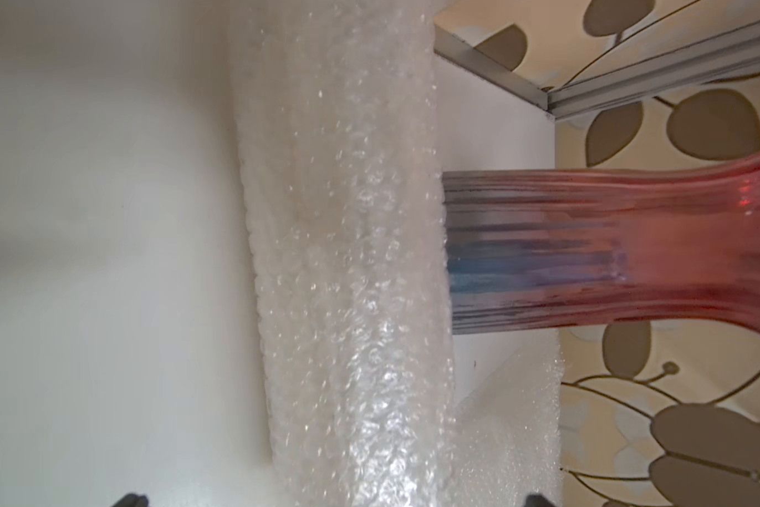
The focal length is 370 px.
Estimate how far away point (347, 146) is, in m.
0.150
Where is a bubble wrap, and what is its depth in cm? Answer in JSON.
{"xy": [331, 46], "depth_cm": 15.0}
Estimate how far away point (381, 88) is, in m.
0.151
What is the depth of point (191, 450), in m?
0.181
